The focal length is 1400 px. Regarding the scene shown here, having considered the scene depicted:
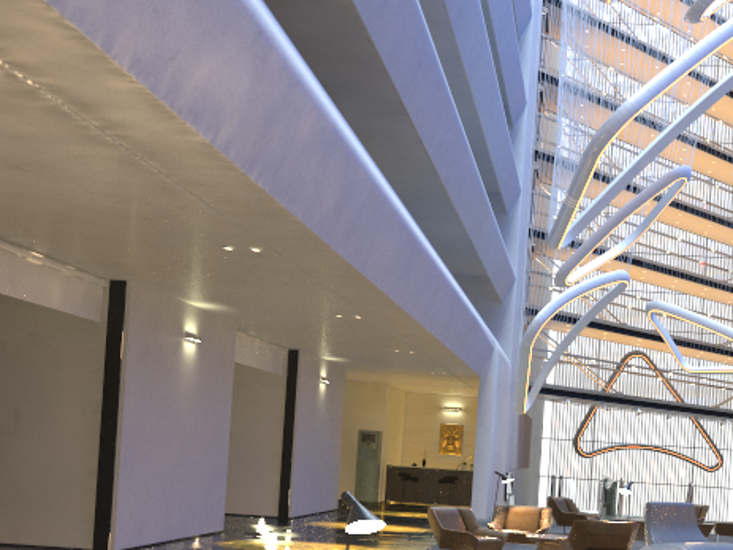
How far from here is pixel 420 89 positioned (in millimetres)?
19097

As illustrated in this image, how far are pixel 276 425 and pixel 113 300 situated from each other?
10.9 metres

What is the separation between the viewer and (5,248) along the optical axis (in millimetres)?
15238

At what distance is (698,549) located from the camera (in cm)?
1948

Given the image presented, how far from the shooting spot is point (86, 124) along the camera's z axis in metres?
9.41

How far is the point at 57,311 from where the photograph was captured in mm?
18400

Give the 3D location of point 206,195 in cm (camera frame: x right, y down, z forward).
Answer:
(-127, -62, 1170)

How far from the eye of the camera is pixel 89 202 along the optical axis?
12.5 metres

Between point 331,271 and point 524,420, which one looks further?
point 524,420

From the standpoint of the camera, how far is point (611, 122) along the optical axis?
83.6ft

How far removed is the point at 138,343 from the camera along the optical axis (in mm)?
18624

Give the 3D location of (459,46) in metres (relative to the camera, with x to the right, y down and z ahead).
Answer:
(1.66, -3.94, 25.12)

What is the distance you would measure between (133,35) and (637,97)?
18.8 metres

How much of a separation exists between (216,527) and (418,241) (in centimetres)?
709

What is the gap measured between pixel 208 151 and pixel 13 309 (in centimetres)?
931

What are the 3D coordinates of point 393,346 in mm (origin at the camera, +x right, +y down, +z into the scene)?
(504, 1333, 26415)

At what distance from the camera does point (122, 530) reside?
1820 centimetres

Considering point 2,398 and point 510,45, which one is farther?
point 510,45

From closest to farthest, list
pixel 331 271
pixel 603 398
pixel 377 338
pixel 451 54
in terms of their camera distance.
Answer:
pixel 331 271, pixel 377 338, pixel 451 54, pixel 603 398

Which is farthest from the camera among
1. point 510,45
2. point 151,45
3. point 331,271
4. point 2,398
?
point 510,45

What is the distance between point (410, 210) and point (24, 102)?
22183 mm

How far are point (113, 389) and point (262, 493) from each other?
1099cm
